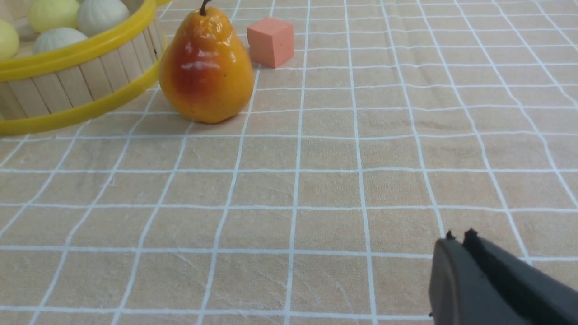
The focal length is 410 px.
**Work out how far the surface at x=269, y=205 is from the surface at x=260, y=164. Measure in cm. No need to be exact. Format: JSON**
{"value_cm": 4}

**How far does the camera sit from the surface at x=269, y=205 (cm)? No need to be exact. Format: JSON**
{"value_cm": 29}

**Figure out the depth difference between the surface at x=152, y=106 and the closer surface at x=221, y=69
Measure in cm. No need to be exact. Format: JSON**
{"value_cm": 7}

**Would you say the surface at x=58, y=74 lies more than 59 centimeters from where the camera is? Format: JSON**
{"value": false}

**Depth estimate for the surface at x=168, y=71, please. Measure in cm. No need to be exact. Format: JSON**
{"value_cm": 32}

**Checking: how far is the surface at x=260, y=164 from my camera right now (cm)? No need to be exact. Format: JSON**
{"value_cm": 32}

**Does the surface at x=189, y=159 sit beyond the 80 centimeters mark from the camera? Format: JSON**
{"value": false}

